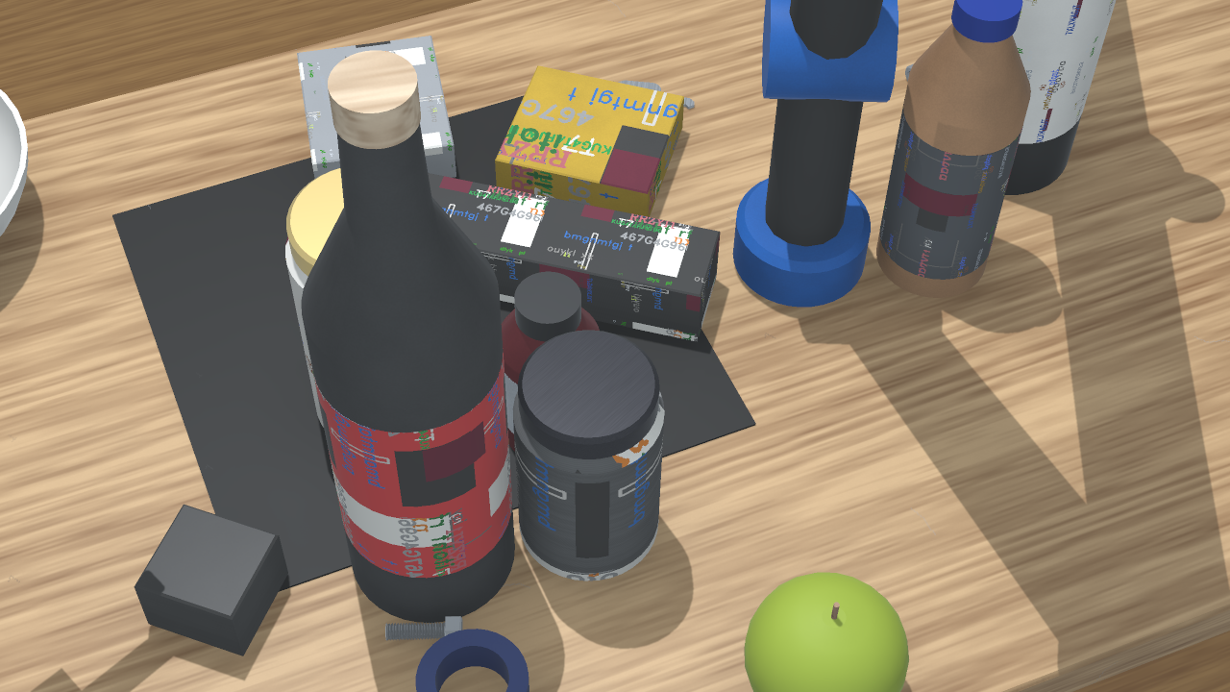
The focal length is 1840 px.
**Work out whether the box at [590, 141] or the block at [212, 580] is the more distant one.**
The box

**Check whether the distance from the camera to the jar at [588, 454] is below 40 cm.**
No

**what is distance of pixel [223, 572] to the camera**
Approx. 80.6 cm

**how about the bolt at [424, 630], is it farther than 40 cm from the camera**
Yes

